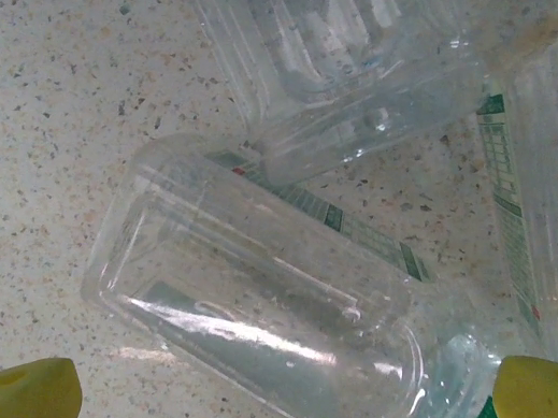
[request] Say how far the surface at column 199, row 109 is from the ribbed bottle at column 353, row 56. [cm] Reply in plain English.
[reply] As the crow flies, the surface at column 199, row 109 to the ribbed bottle at column 353, row 56 is 5.9 cm.
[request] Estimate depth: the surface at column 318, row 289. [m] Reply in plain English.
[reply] The range from the camera to the surface at column 318, row 289 is 0.109 m.
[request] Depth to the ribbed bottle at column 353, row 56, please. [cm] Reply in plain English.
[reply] The distance between the lens and the ribbed bottle at column 353, row 56 is 14.6 cm.
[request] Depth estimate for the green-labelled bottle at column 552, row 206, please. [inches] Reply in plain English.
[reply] The distance between the lens and the green-labelled bottle at column 552, row 206 is 5.6 in.
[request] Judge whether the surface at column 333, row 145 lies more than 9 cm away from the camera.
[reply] yep
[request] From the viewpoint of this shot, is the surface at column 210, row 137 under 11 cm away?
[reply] nope
